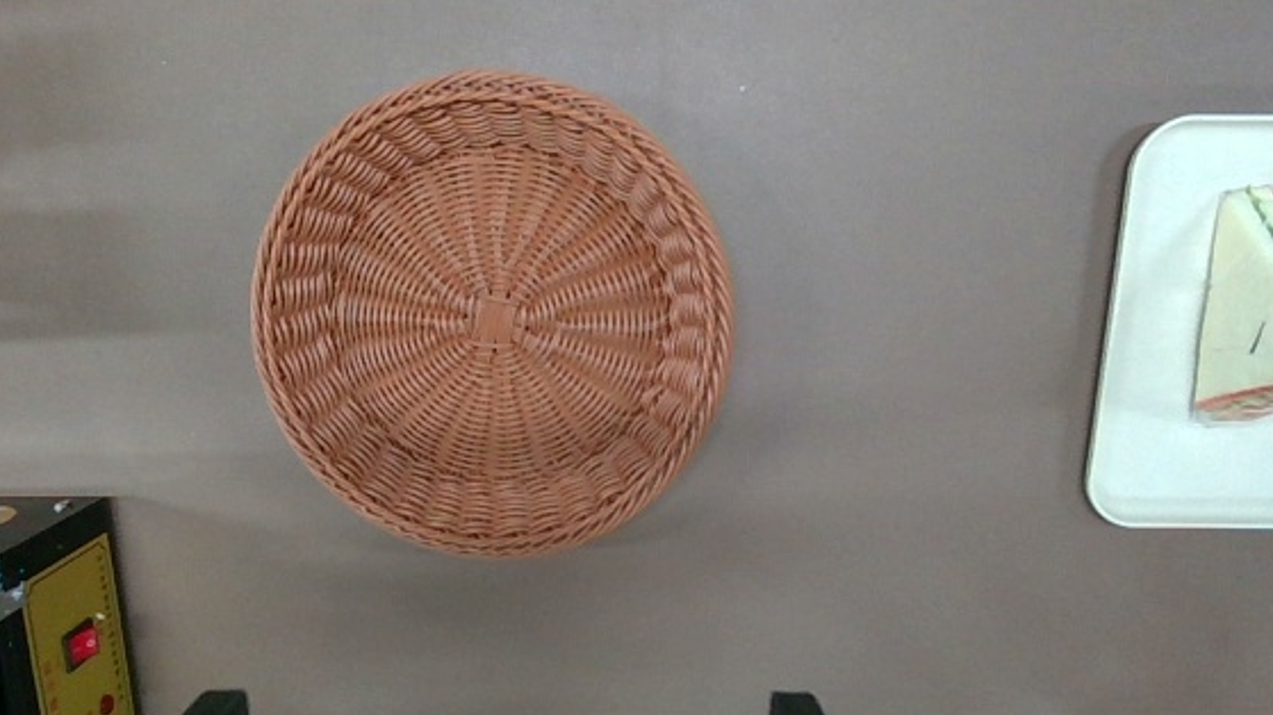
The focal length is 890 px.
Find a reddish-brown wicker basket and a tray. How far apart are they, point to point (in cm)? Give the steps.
Reddish-brown wicker basket: pixel (493, 297), depth ≈ 57.2 cm
Tray: pixel (1164, 467), depth ≈ 59.2 cm
Offset in the image plane ≈ 46.4 cm
Depth offset = 59.2 − 57.2 = 2.0 cm
Total distance = √(offset in the image plane² + depth offset²) = √(46.4² + 2.0²) = 46.4 cm
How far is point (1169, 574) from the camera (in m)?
0.612
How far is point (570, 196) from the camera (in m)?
0.556
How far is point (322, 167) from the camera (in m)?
0.519
